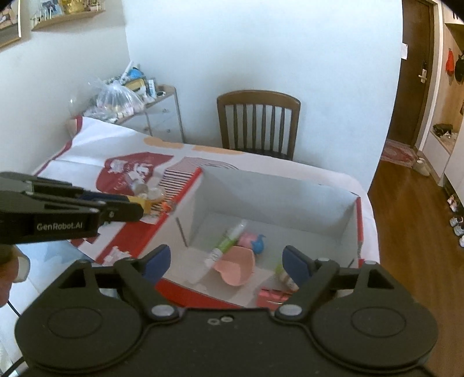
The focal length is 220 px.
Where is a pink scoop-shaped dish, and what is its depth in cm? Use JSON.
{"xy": [235, 267], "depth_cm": 33.6}
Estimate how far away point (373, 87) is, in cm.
79.9
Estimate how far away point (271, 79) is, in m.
1.00
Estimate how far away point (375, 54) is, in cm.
68.0
